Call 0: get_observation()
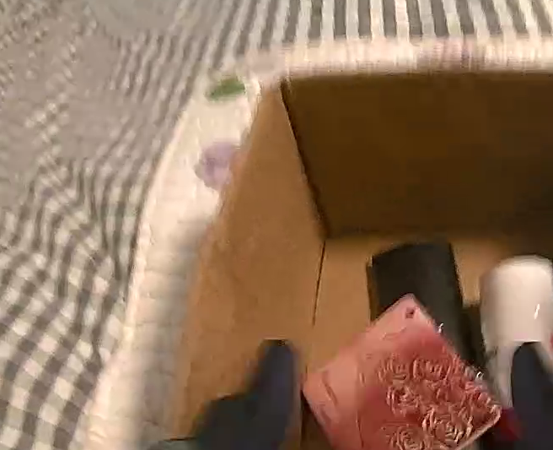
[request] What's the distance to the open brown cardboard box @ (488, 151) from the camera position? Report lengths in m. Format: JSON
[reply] {"value_m": 0.207}
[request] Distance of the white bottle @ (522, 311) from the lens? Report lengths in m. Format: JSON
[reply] {"value_m": 0.190}
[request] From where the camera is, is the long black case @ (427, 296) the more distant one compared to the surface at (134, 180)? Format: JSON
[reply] {"value": false}
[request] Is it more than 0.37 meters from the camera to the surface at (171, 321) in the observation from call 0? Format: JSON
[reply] {"value": false}
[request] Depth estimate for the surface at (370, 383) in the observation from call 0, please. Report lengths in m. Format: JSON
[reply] {"value_m": 0.206}
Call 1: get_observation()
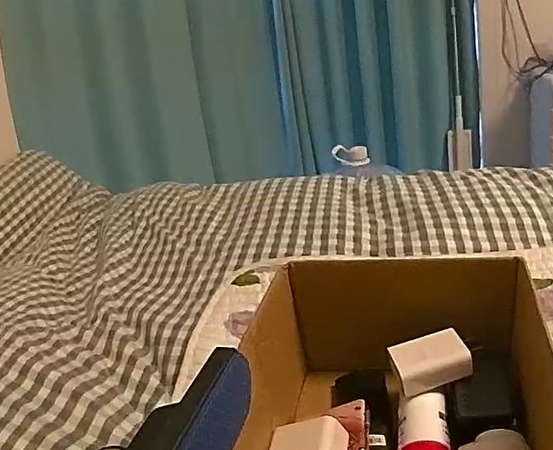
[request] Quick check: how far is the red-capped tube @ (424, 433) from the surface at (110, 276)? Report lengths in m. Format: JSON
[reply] {"value_m": 0.423}
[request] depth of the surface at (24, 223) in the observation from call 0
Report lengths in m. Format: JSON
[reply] {"value_m": 0.323}
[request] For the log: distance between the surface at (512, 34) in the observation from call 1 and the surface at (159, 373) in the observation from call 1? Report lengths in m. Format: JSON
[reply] {"value_m": 2.085}
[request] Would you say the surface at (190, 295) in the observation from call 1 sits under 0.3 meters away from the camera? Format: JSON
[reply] {"value": false}
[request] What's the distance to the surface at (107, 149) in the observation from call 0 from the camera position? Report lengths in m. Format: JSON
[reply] {"value_m": 0.368}
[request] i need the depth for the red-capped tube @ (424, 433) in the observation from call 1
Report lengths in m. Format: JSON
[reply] {"value_m": 0.310}
